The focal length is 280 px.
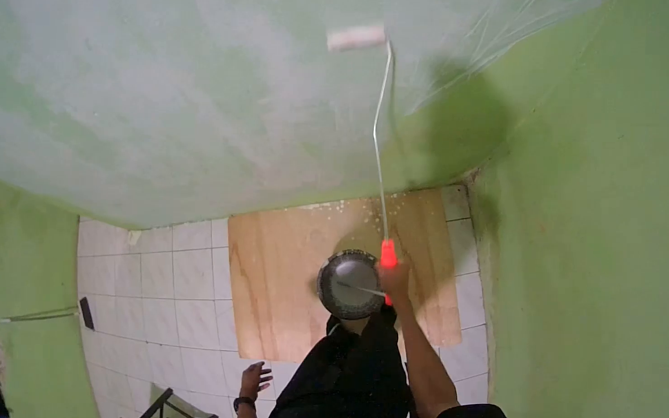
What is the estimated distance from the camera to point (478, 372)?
1.178 m

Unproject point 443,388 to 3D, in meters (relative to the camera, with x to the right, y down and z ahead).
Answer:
(0.189, 0.316, 0.390)

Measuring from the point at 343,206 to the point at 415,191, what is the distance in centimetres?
42.0

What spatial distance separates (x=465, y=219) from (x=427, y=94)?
0.931 m

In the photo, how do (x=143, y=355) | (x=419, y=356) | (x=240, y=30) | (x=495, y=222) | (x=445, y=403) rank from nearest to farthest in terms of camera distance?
(x=445, y=403) → (x=240, y=30) → (x=419, y=356) → (x=495, y=222) → (x=143, y=355)

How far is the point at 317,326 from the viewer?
4.529ft

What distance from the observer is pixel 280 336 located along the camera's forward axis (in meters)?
1.393

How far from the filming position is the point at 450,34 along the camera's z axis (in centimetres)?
47.2

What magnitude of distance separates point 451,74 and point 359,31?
0.957 ft

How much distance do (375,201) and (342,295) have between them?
0.529 m

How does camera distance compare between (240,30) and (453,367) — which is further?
(453,367)

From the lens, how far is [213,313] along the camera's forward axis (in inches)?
56.40

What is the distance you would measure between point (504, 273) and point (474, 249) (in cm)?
28.7

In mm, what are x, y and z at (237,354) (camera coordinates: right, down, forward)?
(-553, 831, 1373)

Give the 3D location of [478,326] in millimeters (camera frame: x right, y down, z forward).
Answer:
(755, 621, 1247)

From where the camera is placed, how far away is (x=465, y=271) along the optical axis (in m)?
1.344

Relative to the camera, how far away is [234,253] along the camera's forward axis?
1.522 meters

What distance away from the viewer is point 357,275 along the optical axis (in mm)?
1390

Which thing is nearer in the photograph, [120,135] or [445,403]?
[445,403]

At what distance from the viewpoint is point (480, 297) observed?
1301 mm

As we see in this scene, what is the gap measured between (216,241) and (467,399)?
1681 millimetres

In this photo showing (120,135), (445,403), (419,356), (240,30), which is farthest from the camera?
(120,135)

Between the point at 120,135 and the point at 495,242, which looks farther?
the point at 495,242
